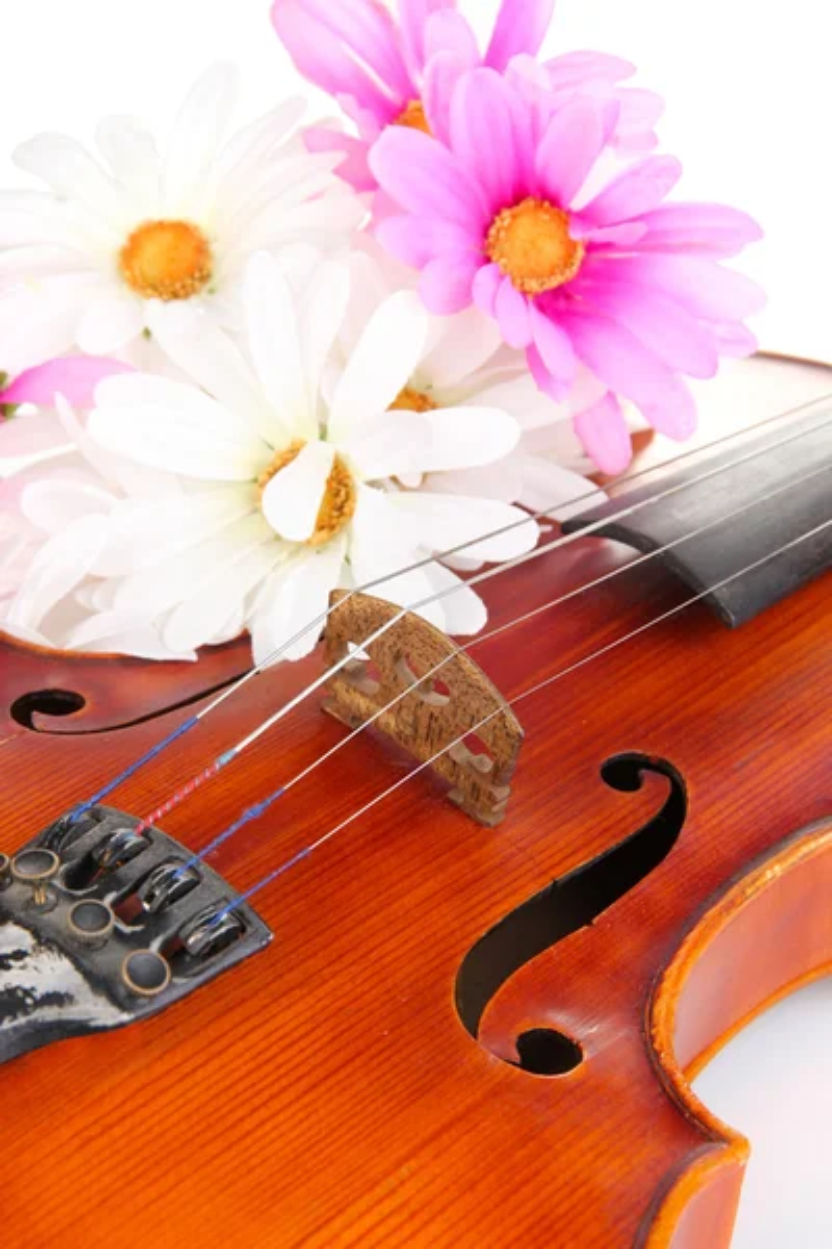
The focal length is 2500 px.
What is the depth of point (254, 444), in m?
0.411
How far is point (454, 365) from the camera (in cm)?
43.1
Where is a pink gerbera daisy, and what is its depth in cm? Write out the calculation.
Position in the image: (570, 252)
Opposite edges: (387, 132), (712, 373)
Size in the image = sqrt((712 - 387)^2 + (373 - 132)^2) = 405 px
True size: about 6.7 cm
Depth = focal length * true size / size in the image = 2500 * 6.7 / 405 = 41.4 cm
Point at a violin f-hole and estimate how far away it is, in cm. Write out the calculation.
Position in the image: (568, 912)
Opposite edges: (477, 1033), (672, 767)
Size in the image = sqrt((672 - 477)^2 + (1033 - 767)^2) = 330 px
True size: about 5.0 cm
Depth = focal length * true size / size in the image = 2500 * 5.0 / 330 = 37.9 cm
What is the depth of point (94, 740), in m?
0.400
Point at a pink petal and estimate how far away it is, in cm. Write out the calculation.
Position in the image: (687, 284)
Opposite edges: (587, 261), (764, 302)
Size in the image = sqrt((764 - 587)^2 + (302 - 261)^2) = 182 px
True size: about 3.0 cm
Depth = focal length * true size / size in the image = 2500 * 3.0 / 182 = 41.2 cm
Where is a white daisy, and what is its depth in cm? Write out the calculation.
Position in the image: (292, 469)
Opposite edges: (113, 519), (512, 419)
Size in the image = sqrt((512 - 113)^2 + (519 - 419)^2) = 411 px
True size: about 6.7 cm
Depth = focal length * true size / size in the image = 2500 * 6.7 / 411 = 40.8 cm
